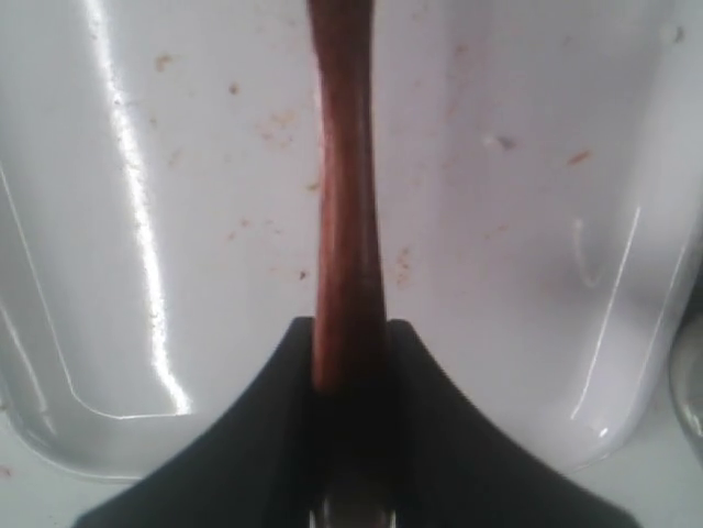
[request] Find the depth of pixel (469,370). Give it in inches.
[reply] Depth: 6.7 inches.
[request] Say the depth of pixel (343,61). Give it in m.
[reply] About 0.092 meters from the camera.
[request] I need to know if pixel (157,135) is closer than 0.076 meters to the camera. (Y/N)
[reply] N
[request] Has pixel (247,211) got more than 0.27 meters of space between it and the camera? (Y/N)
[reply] N
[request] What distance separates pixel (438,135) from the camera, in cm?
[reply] Looks like 13.9 centimeters.
